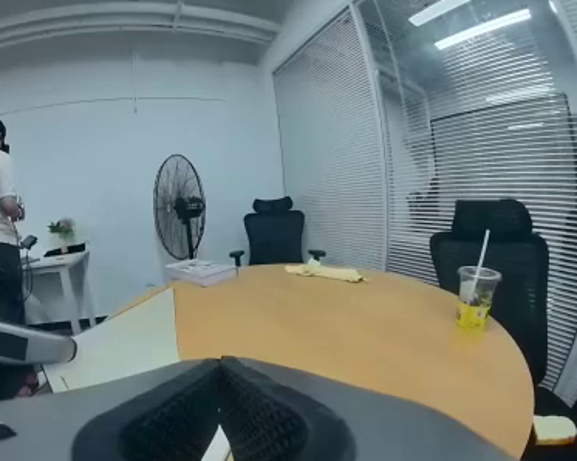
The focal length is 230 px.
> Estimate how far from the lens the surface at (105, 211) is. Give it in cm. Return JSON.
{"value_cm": 161.1}
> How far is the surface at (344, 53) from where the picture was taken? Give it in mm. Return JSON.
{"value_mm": 1463}
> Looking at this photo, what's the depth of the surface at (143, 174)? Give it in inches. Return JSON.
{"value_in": 69.9}
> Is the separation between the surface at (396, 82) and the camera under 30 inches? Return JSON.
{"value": false}
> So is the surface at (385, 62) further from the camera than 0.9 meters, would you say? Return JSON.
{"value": true}
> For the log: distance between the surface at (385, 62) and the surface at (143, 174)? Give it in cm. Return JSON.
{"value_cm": 202.3}
